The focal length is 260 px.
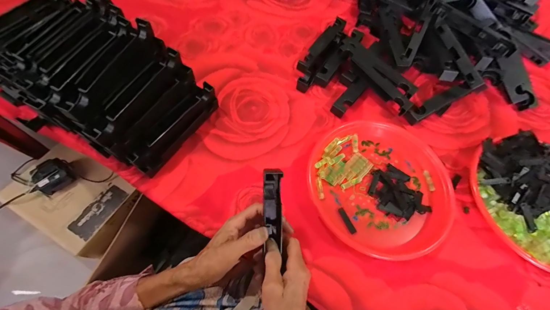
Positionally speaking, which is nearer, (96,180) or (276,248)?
(276,248)

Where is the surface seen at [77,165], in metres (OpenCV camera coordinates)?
(-0.592, 0.031, 0.770)

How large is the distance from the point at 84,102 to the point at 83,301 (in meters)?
0.273

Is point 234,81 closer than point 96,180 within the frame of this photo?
Yes

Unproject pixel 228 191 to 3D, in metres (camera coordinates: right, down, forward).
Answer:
(-0.085, 0.066, 0.464)

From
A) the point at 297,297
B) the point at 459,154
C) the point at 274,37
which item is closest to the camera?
the point at 297,297

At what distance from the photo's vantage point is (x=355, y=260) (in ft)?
1.360

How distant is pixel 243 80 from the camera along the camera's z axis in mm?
577

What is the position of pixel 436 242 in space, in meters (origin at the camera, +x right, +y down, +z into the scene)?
(0.259, 0.141, 0.413)

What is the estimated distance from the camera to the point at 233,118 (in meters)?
0.528

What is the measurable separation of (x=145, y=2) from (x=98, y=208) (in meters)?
0.571

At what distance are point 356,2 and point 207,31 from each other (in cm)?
43.4

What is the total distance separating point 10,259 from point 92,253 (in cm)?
36.3

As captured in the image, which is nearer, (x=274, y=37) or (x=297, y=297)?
(x=297, y=297)

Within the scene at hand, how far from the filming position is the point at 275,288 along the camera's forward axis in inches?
12.04

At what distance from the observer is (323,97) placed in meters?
0.572

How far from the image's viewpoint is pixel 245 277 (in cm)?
39.6

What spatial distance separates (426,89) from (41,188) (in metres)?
1.024

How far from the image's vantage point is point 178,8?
66.6cm

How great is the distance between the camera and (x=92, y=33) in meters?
0.404

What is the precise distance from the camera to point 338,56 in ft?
1.908

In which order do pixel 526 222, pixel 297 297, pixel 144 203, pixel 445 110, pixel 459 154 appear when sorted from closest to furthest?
pixel 297 297, pixel 526 222, pixel 459 154, pixel 445 110, pixel 144 203

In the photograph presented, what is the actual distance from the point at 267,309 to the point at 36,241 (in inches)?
37.96
